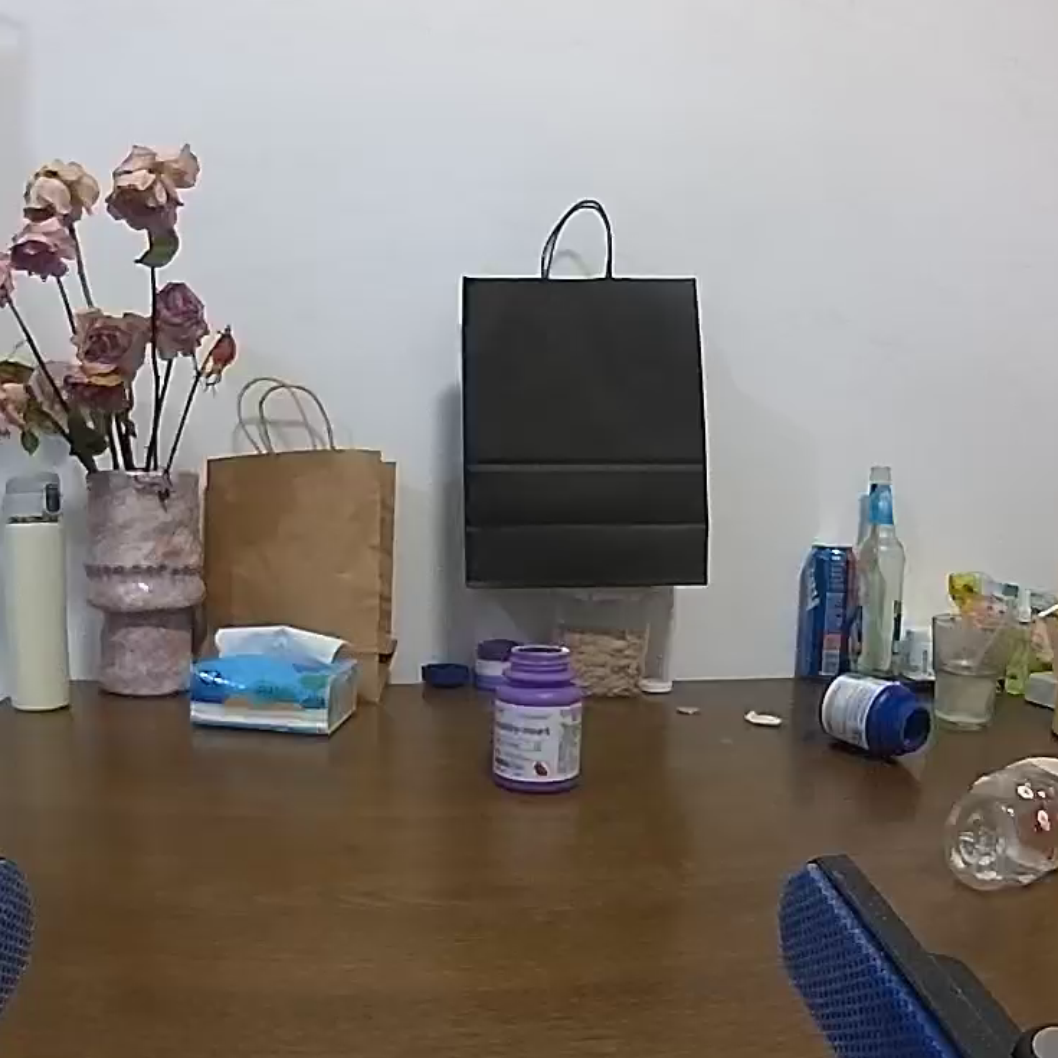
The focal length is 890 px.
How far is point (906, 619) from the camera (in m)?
1.041
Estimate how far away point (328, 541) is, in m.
0.934
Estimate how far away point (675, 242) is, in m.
0.983
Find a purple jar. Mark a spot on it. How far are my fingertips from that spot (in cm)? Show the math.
Where the fingertips would meet: at (402, 833), depth ≈ 13.1 cm
Purple jar: at (534, 723), depth ≈ 61.5 cm
Ahead = object depth - fingertip depth = 61.5 - 13.1 = 48.4 cm
Right of the fingertips ≈ 9.2 cm
Down from the fingertips ≈ 5.0 cm
Total distance = sqrt(ahead^2 + right^2 + down^2) = sqrt(48.4^2 + 9.2^2 + 5.0^2) = 49.5 cm
